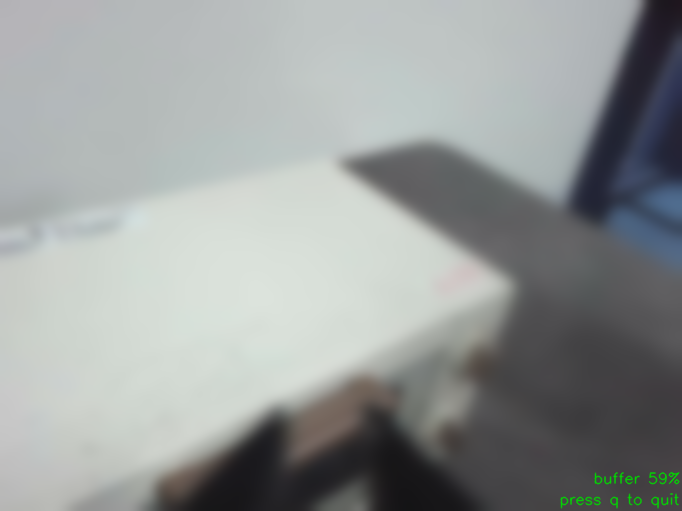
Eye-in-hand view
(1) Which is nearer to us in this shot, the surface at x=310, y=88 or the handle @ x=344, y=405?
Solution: The handle @ x=344, y=405.
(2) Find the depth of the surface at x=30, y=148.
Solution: 694 mm.
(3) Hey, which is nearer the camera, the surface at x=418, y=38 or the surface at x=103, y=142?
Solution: The surface at x=103, y=142.
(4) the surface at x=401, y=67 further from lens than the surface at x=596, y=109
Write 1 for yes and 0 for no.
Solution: 0
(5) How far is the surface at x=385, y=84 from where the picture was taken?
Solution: 1020 mm.
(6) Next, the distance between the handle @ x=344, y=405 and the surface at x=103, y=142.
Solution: 509 mm.
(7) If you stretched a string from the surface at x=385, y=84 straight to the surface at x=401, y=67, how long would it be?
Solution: 36 mm.
